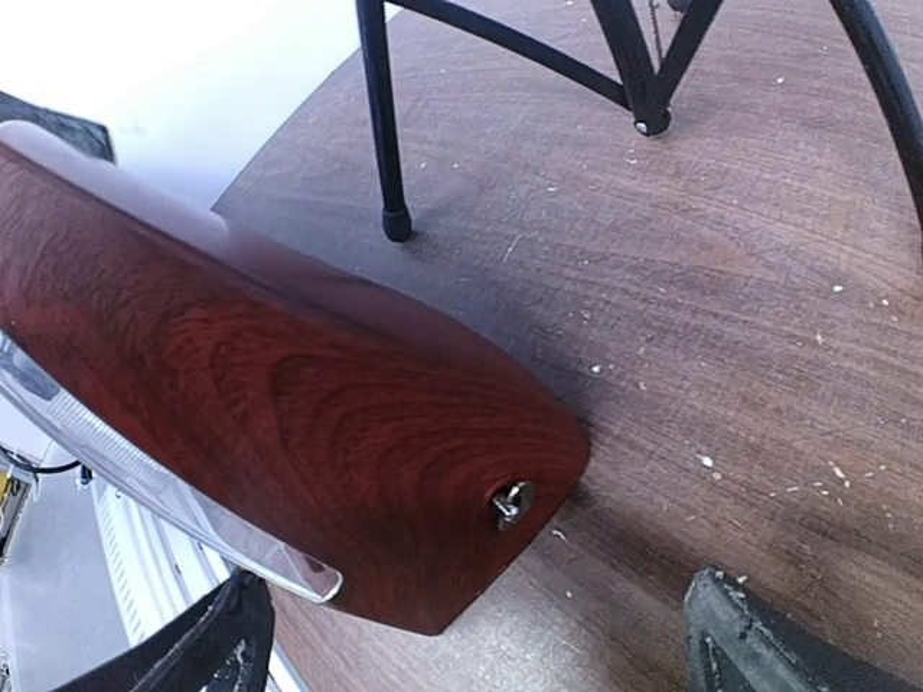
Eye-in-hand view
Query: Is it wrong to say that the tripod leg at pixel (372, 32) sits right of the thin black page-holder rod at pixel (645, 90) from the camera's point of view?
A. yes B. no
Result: A
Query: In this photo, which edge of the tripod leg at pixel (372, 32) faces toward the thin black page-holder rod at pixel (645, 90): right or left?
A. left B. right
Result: B
